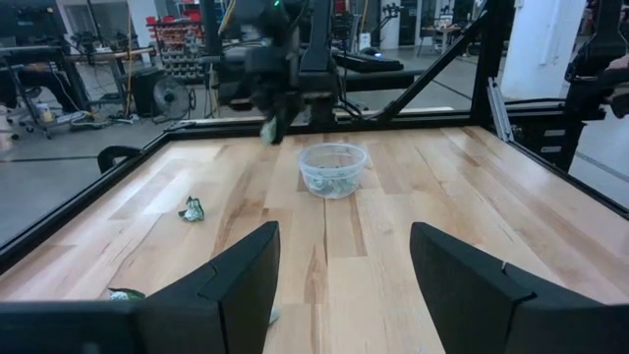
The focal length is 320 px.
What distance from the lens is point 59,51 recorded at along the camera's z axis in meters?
3.343

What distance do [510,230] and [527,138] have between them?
0.491 metres

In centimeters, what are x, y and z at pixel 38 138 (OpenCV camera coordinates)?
(-297.0, -44.9, 335.6)

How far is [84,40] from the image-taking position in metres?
3.436

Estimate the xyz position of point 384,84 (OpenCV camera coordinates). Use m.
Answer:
(0.218, -0.311, 1.029)

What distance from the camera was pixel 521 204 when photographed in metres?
0.436

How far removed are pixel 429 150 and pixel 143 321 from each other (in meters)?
0.628

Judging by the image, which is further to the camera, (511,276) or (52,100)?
(52,100)

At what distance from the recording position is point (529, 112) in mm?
744

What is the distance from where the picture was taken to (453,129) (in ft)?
2.368

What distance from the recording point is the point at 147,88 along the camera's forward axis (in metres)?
3.495

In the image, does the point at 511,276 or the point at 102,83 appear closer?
the point at 511,276

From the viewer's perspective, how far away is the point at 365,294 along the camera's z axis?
12.14 inches

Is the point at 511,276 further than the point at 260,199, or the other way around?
the point at 260,199

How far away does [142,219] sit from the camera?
0.436 m

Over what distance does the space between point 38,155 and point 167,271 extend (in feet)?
11.552

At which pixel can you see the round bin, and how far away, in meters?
(332, 169), 0.440 meters

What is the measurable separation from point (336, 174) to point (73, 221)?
37.1 cm
